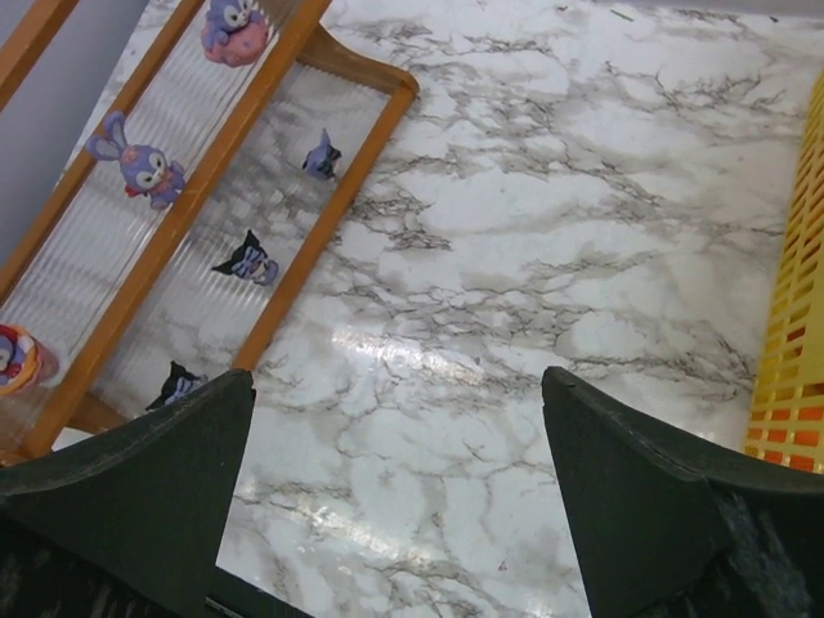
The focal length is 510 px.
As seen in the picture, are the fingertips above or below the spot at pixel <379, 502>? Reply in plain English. The fingertips appear above the spot at pixel <379, 502> in the picture.
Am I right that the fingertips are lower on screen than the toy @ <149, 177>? Yes.
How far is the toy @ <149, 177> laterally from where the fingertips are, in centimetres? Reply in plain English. The lateral move that lines the hand up with the toy @ <149, 177> is 19.8 centimeters to the left.
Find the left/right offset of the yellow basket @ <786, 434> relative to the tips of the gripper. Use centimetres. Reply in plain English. The sideways correction needed to align the end effector with the yellow basket is 25.0 centimeters to the right.
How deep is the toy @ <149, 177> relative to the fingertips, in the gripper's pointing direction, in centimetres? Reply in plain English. To be level with the toy @ <149, 177>, the gripper must still advance 25.1 centimeters.
